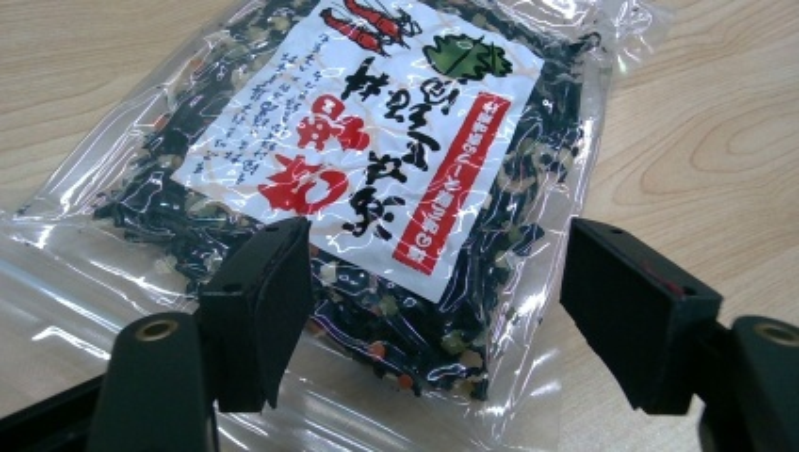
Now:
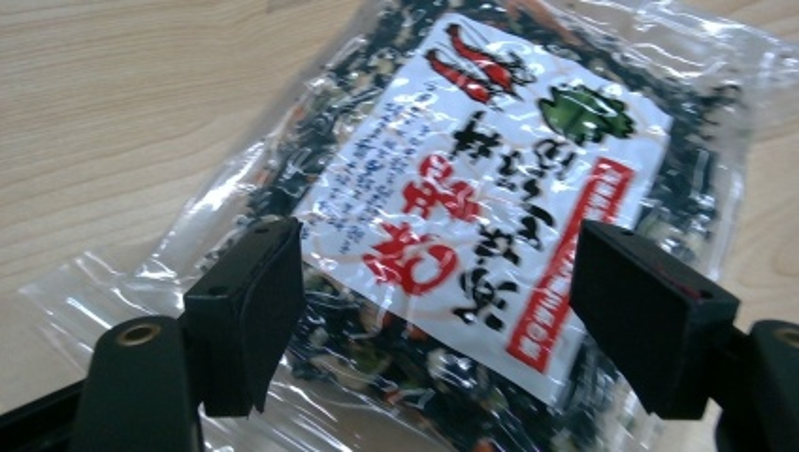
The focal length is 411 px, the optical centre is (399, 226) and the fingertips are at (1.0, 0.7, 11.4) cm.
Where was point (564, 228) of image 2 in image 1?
[446, 150]
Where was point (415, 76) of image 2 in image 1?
[310, 30]
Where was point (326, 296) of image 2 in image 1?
[221, 222]
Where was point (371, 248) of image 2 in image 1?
[266, 178]
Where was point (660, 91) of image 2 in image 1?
[535, 40]
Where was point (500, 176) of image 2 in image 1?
[389, 110]
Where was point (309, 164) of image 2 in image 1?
[206, 108]
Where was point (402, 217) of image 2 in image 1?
[296, 150]
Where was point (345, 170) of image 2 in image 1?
[241, 111]
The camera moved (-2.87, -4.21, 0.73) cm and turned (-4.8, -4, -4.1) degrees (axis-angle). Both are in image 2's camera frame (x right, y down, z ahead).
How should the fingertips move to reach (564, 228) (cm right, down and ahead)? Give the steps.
In image 1: (446, 150)
Lens distortion: small
With the camera's turn undone = (446, 150) rotated by (4.8, 4, 4.1) degrees = (483, 117)
Shift in y = 117 - 228 = -111 px
Pixels from centre = 117 - 226 = -109 px
Depth = (focal length * move down - pixels from centre * move ahead) / shift = (411 * (-4.21) - (-109) * 0.73) / (-111) = (-1730.31 - (-79.57)) / (-111) = -1650.74 / (-111) = 14.9 cm
Right of the camera = (x - centre x) * depth / focal length = (564 - 399) * 14.9 / 411 = 6.0 cm
Down from the camera = (y - centre y) * depth / focal length = (228 - 226) * 14.9 / 411 = 0.1 cm
From the fingertips = (right, down, depth) - fingertips = (6.0, 0.1, 14.9) - (1.0, 0.7, 11.4) = (5.0, -0.6, 3.5) cm
Between the fingers? no
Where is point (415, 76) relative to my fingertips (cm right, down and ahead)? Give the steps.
In image 1: (310, 30)
Lens distortion: small
With the camera's turn undone = (310, 30) rotated by (4.8, 4, 4.1) degrees = (352, -17)
Shift in y = -17 - 76 = -93 px
Pixels from centre = -17 - 226 = -243 px
Depth = (focal length * move down - pixels from centre * move ahead) / shift = (411 * (-4.21) - (-243) * 0.73) / (-93) = (-1730.31 - (-177.39)) / (-93) = -1552.92 / (-93) = 16.7 cm
Right of the camera = (x - centre x) * depth / focal length = (415 - 399) * 16.7 / 411 = 0.7 cm
Down from the camera = (y - centre y) * depth / focal length = (76 - 226) * 16.7 / 411 = -6.1 cm
From the fingertips = (right, down, depth) - fingertips = (0.7, -6.1, 16.7) - (1.0, 0.7, 11.4) = (-0.3, -6.8, 5.3) cm
Between the fingers? no
